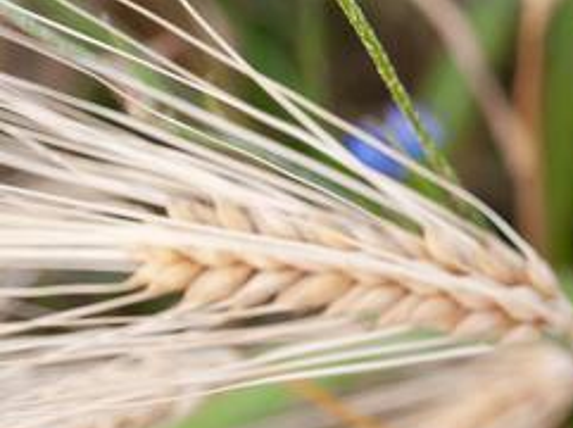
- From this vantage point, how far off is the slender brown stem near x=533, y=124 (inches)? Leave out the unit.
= 16.5
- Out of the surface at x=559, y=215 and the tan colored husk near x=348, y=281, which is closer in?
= tan colored husk near x=348, y=281
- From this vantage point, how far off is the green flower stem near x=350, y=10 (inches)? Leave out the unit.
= 10.2
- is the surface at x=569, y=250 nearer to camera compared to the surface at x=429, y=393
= nope
